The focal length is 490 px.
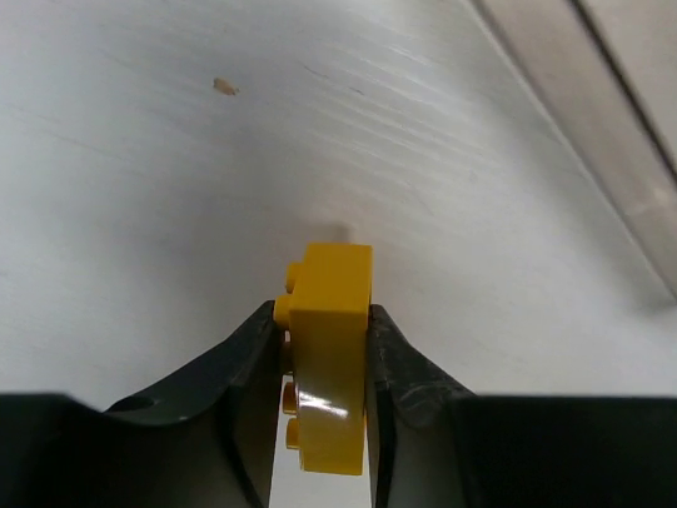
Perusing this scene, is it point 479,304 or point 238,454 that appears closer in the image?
point 238,454

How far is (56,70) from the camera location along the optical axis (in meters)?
0.135

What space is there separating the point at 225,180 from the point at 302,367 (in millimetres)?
63

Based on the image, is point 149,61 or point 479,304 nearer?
point 149,61

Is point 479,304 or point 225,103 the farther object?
point 479,304

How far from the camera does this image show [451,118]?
0.476ft

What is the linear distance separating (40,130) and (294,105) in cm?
7.4

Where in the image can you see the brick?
(328, 369)

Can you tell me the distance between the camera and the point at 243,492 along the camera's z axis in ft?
0.275

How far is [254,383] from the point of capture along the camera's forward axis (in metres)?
0.091

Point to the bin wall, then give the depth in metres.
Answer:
[652,105], 0.145 metres

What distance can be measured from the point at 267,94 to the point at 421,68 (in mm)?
44

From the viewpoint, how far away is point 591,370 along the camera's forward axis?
0.197 metres

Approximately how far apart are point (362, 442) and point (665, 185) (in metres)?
0.127

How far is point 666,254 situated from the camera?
0.171 metres

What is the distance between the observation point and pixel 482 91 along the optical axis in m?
0.142

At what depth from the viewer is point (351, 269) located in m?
0.134

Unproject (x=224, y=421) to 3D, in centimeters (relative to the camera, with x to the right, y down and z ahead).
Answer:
(-1.7, 2.4, 7.1)

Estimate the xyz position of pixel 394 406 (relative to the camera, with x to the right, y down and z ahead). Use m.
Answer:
(0.009, 0.023, 0.074)
